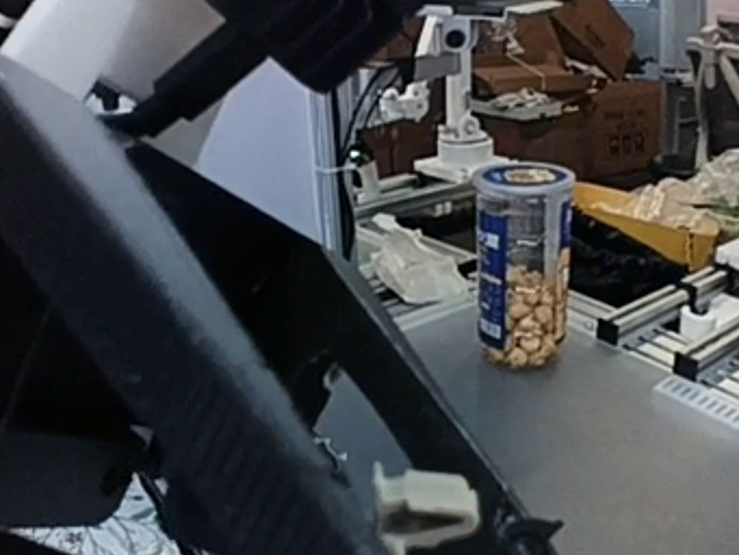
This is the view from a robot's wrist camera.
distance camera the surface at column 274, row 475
6.0 centimetres

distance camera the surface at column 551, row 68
396.9 centimetres

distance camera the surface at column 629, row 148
419.5 centimetres

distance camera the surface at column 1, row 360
7.8 centimetres

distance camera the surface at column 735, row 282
89.8 centimetres

